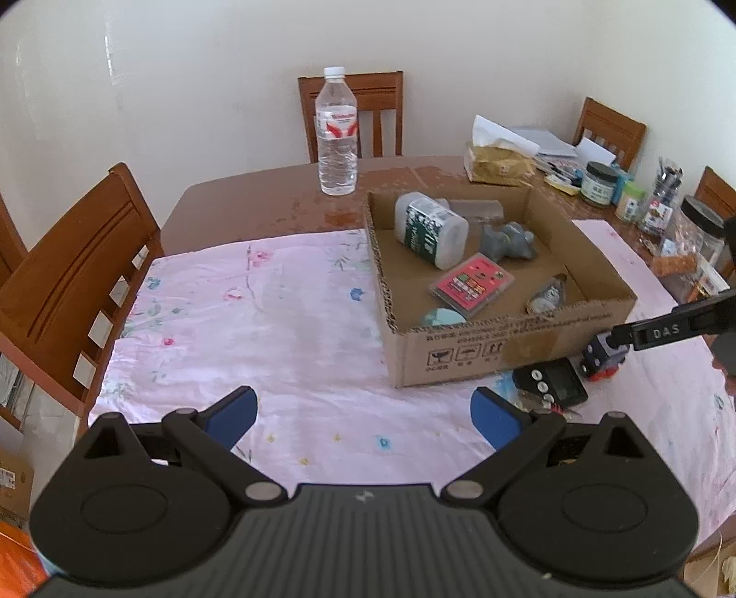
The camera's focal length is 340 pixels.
Prompt: Checking: how far is the cardboard box near (515, 350) from the red card case near (472, 285) in inches? Round it. Reply in plain English.
Response: distance from the cardboard box near (515, 350) to the red card case near (472, 285) is roughly 4 in

Prompt: I need the depth offset of the grey toy near (508, 239) relative to the black timer near (552, 382), please. Report lengths in inches. Round it. Reply in plain English.
Response: The additional distance from the camera to the grey toy near (508, 239), beyond the black timer near (552, 382), is 4 in.

Prompt: For this image, determine the depth of the white bottle near (430, 230). Report lengths in inches. Round it. Reply in plain English.
Response: In camera coordinates, the white bottle near (430, 230) has a depth of 14 in.

Prompt: Tell me which of the cardboard box near (515, 350) and pixel (651, 321) is more distant from the lens. Reply in plain English.
Response: As for the cardboard box near (515, 350) and pixel (651, 321), the farther away is the cardboard box near (515, 350).

